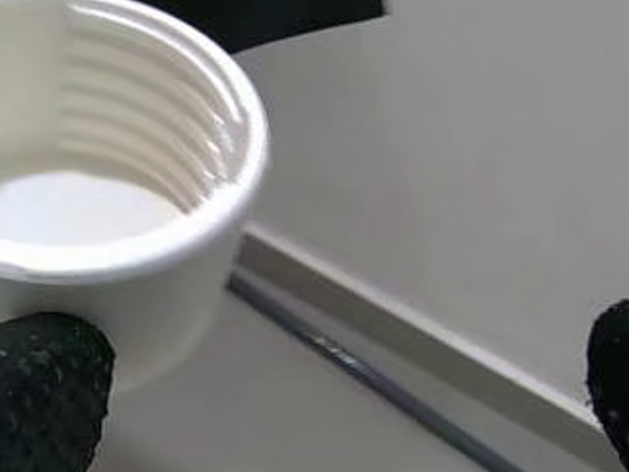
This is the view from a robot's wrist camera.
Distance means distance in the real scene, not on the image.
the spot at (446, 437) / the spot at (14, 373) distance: 33.7in
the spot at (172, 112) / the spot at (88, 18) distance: 0.8in
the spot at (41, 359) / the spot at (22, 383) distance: 0.2in
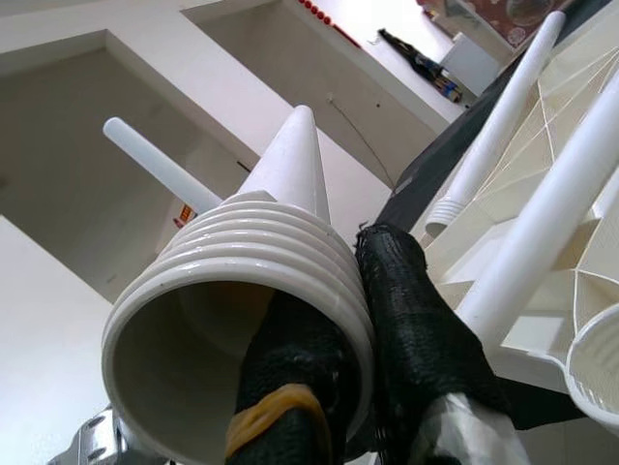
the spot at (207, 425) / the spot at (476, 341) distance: 2.1in
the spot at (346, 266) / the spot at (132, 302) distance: 1.5in
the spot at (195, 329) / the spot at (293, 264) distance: 1.8in
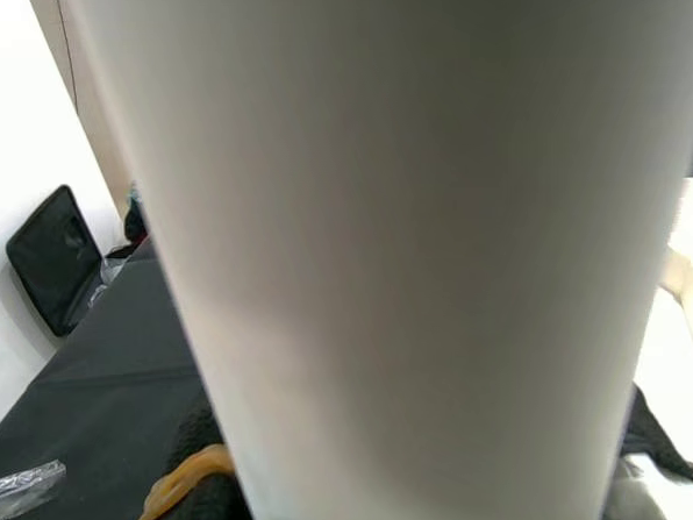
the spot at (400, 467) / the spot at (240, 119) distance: 1.8in
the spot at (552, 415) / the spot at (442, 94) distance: 1.6in
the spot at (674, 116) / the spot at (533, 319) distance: 0.9in
